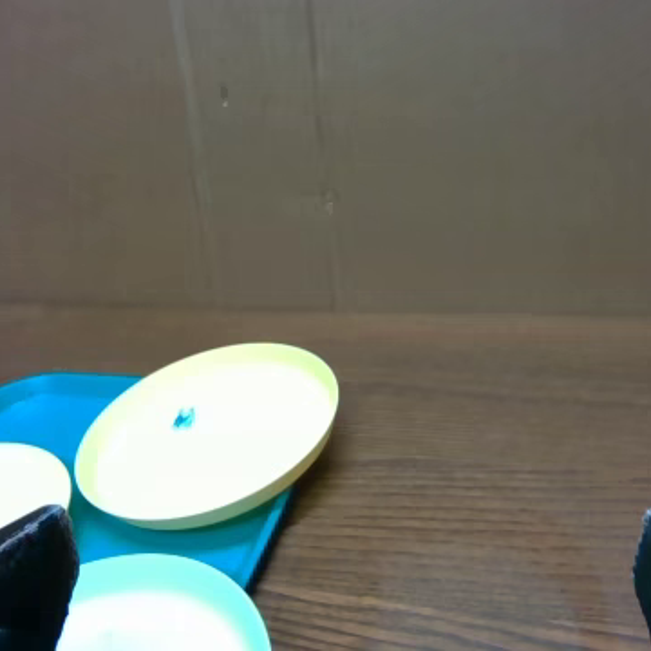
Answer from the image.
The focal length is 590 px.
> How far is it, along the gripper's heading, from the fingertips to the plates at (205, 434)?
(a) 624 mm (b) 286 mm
b
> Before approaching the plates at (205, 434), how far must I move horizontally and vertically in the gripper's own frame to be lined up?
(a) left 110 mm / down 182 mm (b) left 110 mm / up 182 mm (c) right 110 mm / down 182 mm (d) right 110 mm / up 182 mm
a
